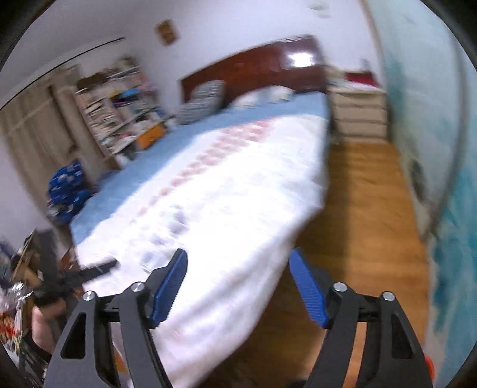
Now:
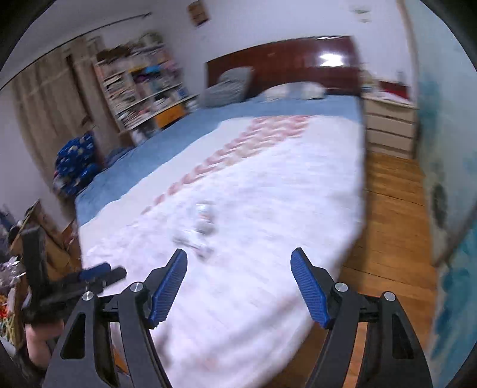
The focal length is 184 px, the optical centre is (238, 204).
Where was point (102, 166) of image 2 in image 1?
[92, 191]
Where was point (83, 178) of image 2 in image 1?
[76, 204]
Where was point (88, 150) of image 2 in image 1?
[77, 177]
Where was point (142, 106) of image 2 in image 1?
[124, 130]
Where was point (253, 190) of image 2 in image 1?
[218, 192]
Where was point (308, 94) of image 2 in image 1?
[277, 97]
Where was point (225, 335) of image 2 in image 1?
[189, 309]
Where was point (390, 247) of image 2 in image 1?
[373, 229]
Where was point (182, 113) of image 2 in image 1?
[162, 133]
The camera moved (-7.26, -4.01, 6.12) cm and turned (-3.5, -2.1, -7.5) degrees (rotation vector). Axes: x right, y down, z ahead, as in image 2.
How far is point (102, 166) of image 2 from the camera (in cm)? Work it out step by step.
Match in image 1: (92, 191)
Lens distortion: too large to triangulate
Depth ~ 141.7 cm
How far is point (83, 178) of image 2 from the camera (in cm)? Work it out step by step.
Match in image 1: (76, 204)
Lens distortion: too large to triangulate
Depth ~ 125.3 cm
